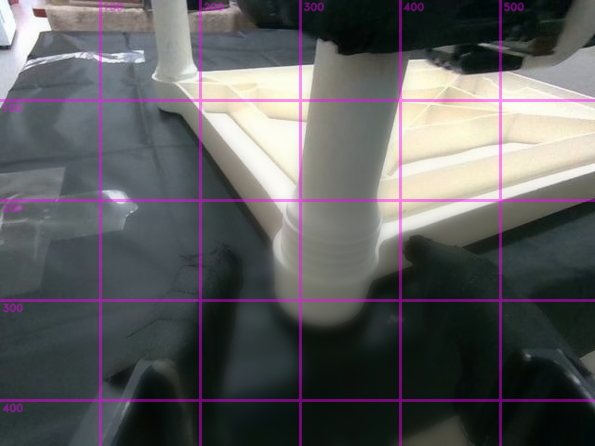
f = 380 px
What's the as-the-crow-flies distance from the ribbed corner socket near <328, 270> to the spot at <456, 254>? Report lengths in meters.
0.097 m.
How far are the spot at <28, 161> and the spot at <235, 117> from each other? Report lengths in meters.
0.203 m.
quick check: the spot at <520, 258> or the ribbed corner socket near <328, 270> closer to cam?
The ribbed corner socket near <328, 270>.
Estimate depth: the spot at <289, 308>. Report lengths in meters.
0.206 m.
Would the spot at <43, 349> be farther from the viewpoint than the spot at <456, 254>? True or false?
True.
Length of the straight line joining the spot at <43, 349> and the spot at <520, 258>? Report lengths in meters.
0.299 m.
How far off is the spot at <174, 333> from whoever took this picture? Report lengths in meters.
0.065 m.
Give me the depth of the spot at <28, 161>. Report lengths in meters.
0.331 m.
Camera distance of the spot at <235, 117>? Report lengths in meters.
0.428 m.
